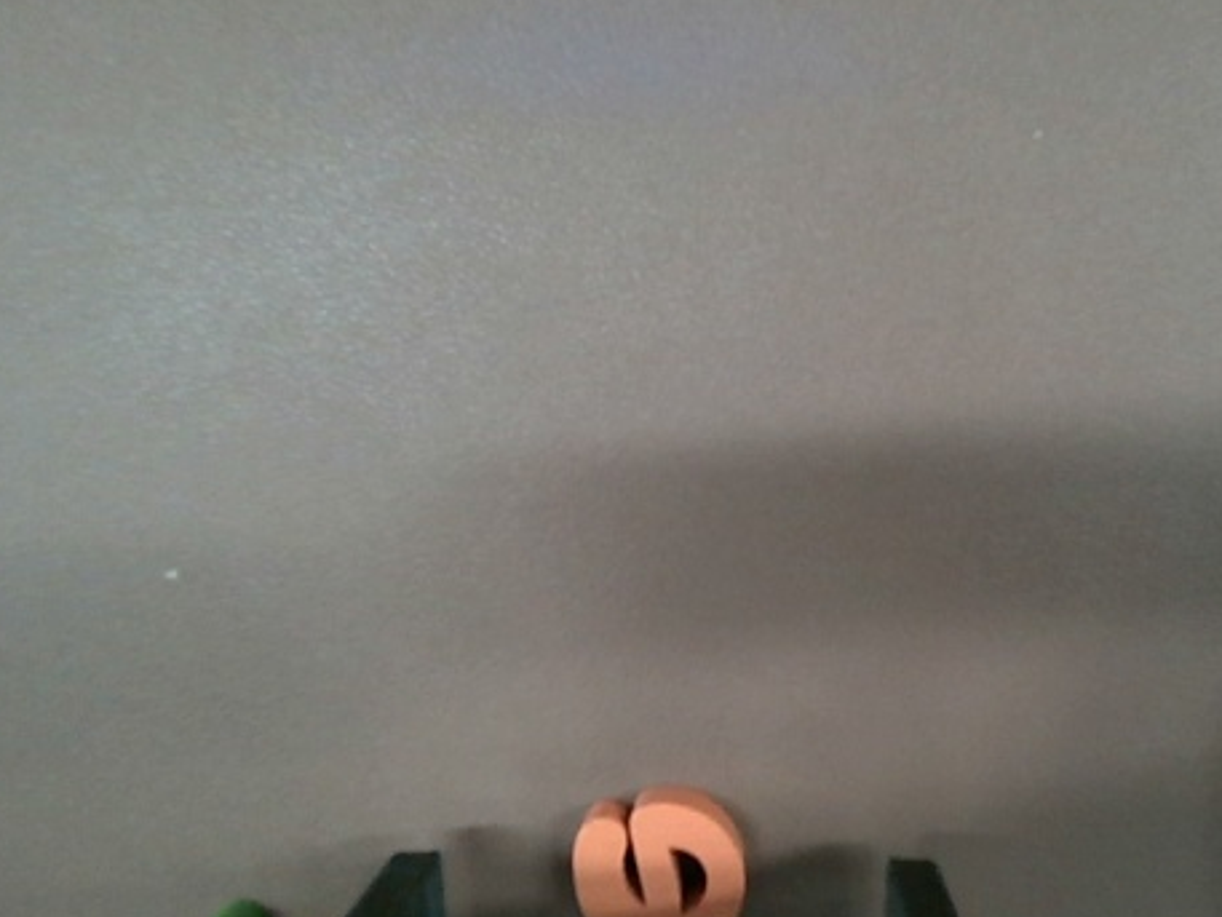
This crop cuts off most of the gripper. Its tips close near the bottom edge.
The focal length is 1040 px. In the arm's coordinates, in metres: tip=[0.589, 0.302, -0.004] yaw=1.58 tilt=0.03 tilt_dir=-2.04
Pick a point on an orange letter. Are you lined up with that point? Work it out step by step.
Orange letter: pixel (659, 870)
Going straight down, the gripper lands at: (671, 904)
Gap right in the picture ≈ -0.001 m
Gap up in the picture ≈ 0.009 m
Picture right, in the arm's axes = (cos(yaw), sin(yaw)) = (cos(1.58), sin(1.58)) = (-0.009, 1.000)
Picture up, in the arm's axes = (-sin(yaw), cos(yaw)) = (-1.000, -0.009)
Move = gap right * picture right + gap up * picture up = -0.001 * (-0.009, 1.000) + 0.009 * (-1.000, -0.009) = (-0.009, -0.001) m
Target = tip + move = (0.589, 0.302) + (-0.009, -0.001) = (0.580, 0.301) m
Length of the move = sqrt((-0.009)^2 + (-0.001)^2) = 0.009 m
Lined up (within 0.02 m)? 0.009 < 0.02, so yes
